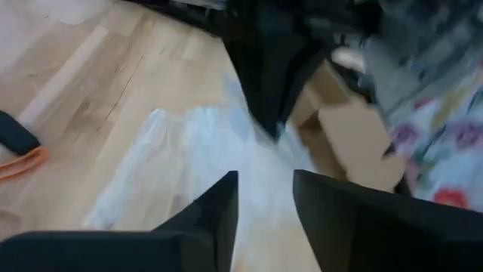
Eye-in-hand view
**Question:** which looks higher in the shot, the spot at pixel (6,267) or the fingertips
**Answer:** The fingertips are higher in the shot.

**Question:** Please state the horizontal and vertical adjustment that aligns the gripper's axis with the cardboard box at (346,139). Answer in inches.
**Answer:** You'd move 5.9 inches right and 3.2 inches down.

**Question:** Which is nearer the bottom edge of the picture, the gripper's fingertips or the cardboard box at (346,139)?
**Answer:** The gripper's fingertips are closer to the bottom edge than the cardboard box at (346,139).

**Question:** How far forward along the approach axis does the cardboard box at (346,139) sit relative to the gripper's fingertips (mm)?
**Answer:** 261 millimeters in the pointing direction.

